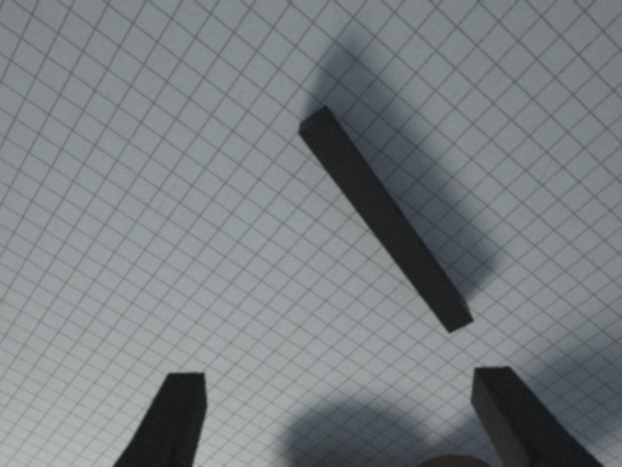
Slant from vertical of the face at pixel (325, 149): 90 degrees
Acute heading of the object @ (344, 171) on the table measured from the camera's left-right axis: 54 degrees
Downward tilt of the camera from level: 61 degrees
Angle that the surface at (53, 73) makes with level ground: 0 degrees
